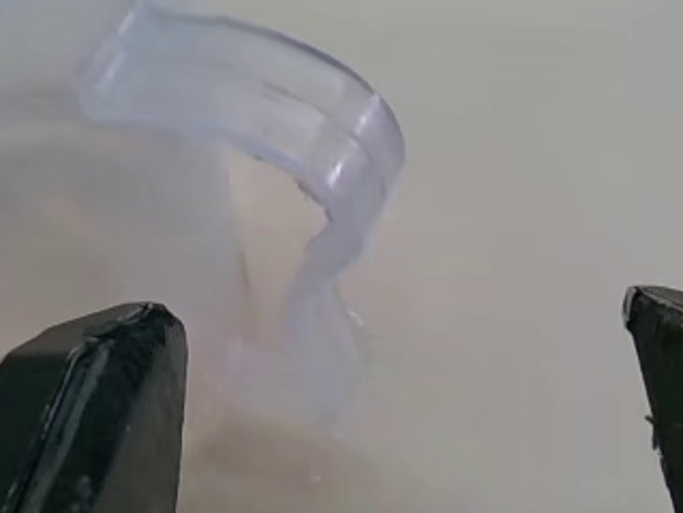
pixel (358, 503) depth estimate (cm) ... 15.0
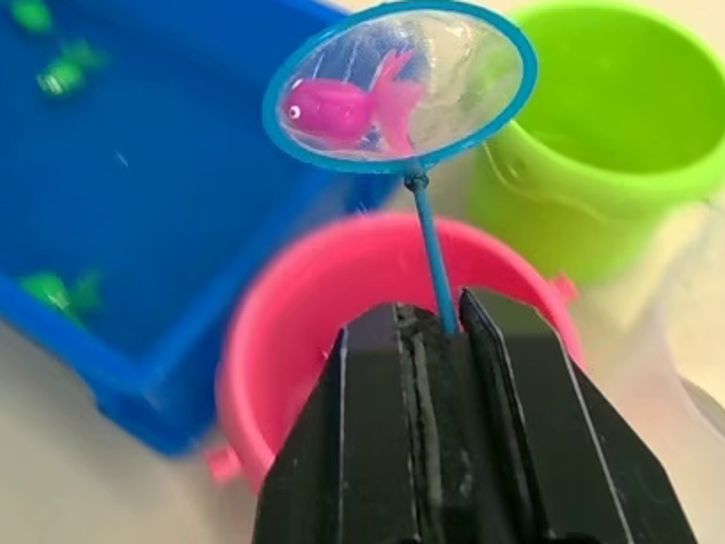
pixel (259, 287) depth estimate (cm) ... 23.8
